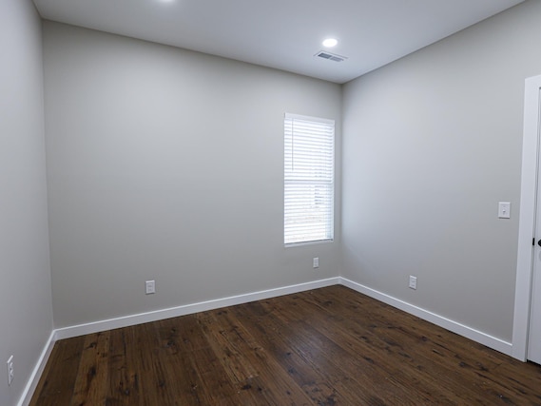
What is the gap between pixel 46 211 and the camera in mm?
2585

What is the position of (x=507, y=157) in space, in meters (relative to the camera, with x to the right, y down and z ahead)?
(1.92, -0.37, 2.34)

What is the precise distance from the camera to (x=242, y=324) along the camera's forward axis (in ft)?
9.76

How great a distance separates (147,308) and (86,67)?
92.2 inches

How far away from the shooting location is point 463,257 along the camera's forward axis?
2.68 meters

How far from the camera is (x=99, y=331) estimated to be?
2.85 metres

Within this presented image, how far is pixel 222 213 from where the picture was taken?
336 cm

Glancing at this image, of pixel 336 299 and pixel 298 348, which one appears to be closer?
pixel 298 348

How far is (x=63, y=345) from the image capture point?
262 cm

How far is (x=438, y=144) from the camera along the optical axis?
286 centimetres

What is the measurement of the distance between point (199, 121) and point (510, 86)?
2823 mm

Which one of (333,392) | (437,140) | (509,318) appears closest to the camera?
(333,392)

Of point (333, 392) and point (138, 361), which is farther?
point (138, 361)

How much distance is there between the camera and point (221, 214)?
3.36 metres

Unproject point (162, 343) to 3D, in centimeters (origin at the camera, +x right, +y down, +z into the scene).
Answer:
(-94, 123, 263)

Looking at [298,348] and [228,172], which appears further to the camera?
[228,172]

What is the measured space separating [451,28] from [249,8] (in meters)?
1.79

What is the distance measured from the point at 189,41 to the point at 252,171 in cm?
146

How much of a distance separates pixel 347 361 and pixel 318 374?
289 mm

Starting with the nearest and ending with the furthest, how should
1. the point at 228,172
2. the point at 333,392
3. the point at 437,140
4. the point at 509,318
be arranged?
the point at 333,392 < the point at 509,318 < the point at 437,140 < the point at 228,172

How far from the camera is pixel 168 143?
10.1 feet

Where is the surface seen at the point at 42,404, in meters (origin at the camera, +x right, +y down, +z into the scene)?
(-1.44, 1.27, 1.93)

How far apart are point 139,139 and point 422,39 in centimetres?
290
